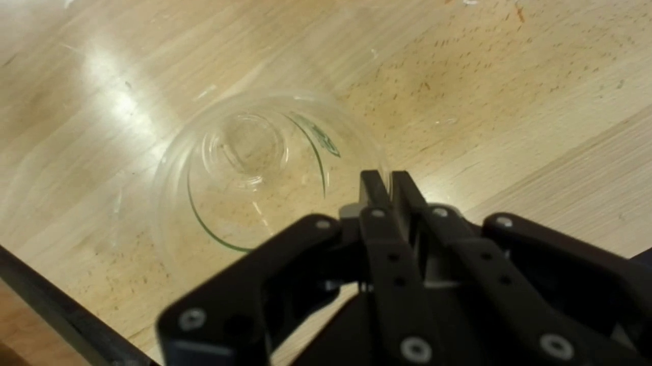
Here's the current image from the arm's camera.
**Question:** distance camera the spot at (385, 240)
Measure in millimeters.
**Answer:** 105 mm

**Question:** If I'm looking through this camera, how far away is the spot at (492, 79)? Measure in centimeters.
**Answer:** 24.0 cm

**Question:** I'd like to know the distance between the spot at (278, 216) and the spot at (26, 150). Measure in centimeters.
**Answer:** 16.8 cm

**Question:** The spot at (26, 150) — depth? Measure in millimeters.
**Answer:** 241 mm

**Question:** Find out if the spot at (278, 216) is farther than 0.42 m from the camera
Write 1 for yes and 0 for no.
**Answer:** 0

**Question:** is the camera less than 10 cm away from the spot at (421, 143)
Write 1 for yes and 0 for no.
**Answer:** 0

